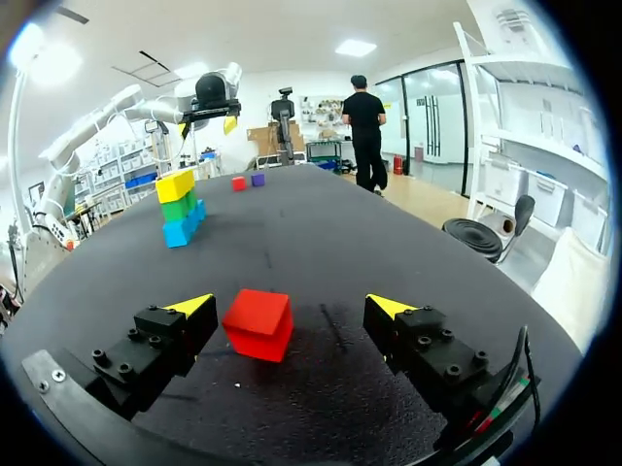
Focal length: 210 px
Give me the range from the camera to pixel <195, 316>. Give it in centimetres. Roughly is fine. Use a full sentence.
The z-distance from the camera to pixel <195, 316> is 8 centimetres.
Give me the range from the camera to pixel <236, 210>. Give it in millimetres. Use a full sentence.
In this image, the depth of pixel <236, 210> is roughly 352 millimetres.
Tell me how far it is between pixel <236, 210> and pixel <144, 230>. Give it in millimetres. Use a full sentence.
From pixel <236, 210> to pixel <144, 230> it is 188 millimetres.
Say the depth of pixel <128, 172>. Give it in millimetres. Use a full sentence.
Pixel <128, 172> appears at a camera distance of 3455 millimetres.
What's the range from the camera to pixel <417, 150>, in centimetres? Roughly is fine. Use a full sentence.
Pixel <417, 150> lies at roughly 360 centimetres from the camera.
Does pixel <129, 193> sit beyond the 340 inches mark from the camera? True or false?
False
